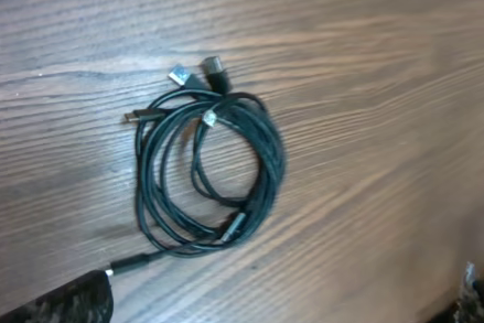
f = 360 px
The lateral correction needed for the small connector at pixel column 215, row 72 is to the left.
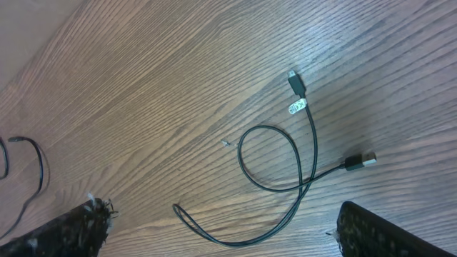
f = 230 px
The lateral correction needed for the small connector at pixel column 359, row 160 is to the right.
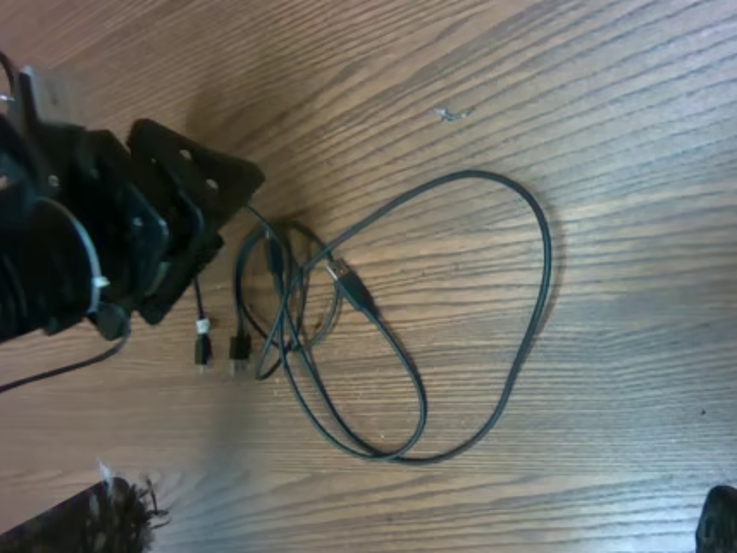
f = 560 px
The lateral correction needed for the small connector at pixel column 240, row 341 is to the left.
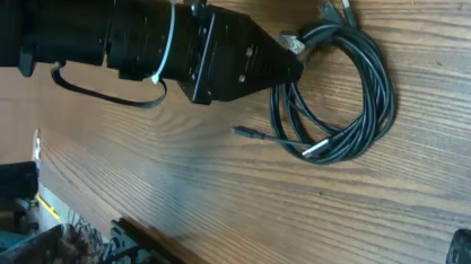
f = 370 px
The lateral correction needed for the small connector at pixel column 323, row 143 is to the right.
